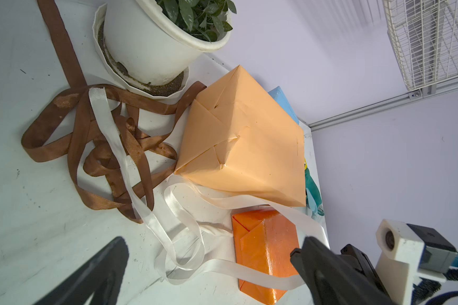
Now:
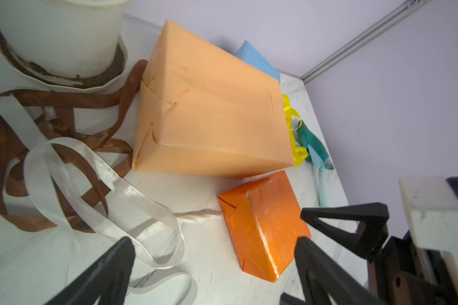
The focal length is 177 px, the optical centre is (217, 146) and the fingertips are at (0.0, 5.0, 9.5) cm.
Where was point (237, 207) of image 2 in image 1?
[251, 230]
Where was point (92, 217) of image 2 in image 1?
[140, 208]
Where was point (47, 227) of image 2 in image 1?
[104, 208]
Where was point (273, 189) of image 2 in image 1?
[281, 222]
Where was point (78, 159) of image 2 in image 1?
[138, 155]
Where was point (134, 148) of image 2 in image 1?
[180, 156]
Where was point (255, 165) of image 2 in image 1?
[276, 198]
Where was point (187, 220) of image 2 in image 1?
[206, 230]
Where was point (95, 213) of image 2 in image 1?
[143, 205]
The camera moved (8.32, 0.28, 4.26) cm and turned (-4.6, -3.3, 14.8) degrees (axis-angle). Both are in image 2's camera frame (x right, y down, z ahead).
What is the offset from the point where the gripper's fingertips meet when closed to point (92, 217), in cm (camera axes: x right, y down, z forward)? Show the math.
Same point in image 1: (140, 208)
Lens distortion: small
Corrected for the turn = (140, 208) rotated by (4.6, 3.3, -14.8) degrees = (169, 207)
Parallax in x = 169 - 92 = 77 px
Pixels from centre = 169 - 217 = -48 px
Depth = (focal length * move right - pixels from centre * move ahead) / parallax = (177 * 8.32 - (-48) * 4.26) / 77 = (1472.64 - (-204.48)) / 77 = 1677.12 / 77 = 21.8 cm
Right of the camera ~ -15.5 cm
Down from the camera ~ 8.1 cm
Offset = (right, down, depth) - fingertips = (-15.5, 8.1, 21.8) - (0.0, 5.0, 9.5) = (-15.5, 3.1, 12.3) cm
Between the fingers? no
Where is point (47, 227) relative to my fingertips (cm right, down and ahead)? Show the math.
Same point in image 1: (104, 208)
Lens distortion: small
Corrected for the turn = (104, 208) rotated by (4.6, 3.3, -14.8) degrees = (137, 215)
Parallax in x = 137 - 47 = 90 px
Pixels from centre = 137 - 217 = -80 px
Depth = (focal length * move right - pixels from centre * move ahead) / parallax = (177 * 8.32 - (-80) * 4.26) / 90 = (1472.64 - (-340.8)) / 90 = 1813.44 / 90 = 20.1 cm
Right of the camera ~ -19.4 cm
Down from the camera ~ 8.6 cm
Offset = (right, down, depth) - fingertips = (-19.4, 8.6, 20.1) - (0.0, 5.0, 9.5) = (-19.4, 3.6, 10.6) cm
Between the fingers? no
